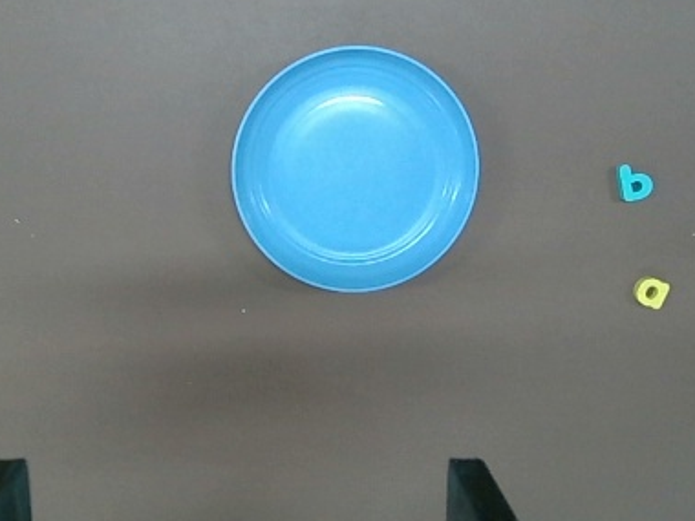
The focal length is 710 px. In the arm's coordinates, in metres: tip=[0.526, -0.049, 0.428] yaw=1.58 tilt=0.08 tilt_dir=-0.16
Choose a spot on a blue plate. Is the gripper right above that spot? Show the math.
Blue plate: at (355, 158)
Spot straight below the gripper: (280, 195)
Gap right in the picture: about 0.061 m
Gap up in the picture: about 0.029 m
Picture right, in the arm's axes = (cos(yaw), sin(yaw)) = (cos(1.58), sin(1.58)) = (-0.009, 1.000)
Picture up, in the arm's axes = (-sin(yaw), cos(yaw)) = (-1.000, -0.009)
Move = gap right * picture right + gap up * picture up = 0.061 * (-0.009, 1.000) + 0.029 * (-1.000, -0.009) = (-0.030, 0.061) m
New position = tip + move = (0.526, -0.049) + (-0.030, 0.061) = (0.496, 0.012) m
Distance to move = sqrt((-0.030)^2 + 0.061^2) = 0.068 m
Lined up (within 0.02 m)? 0.068 >= 0.02, so no
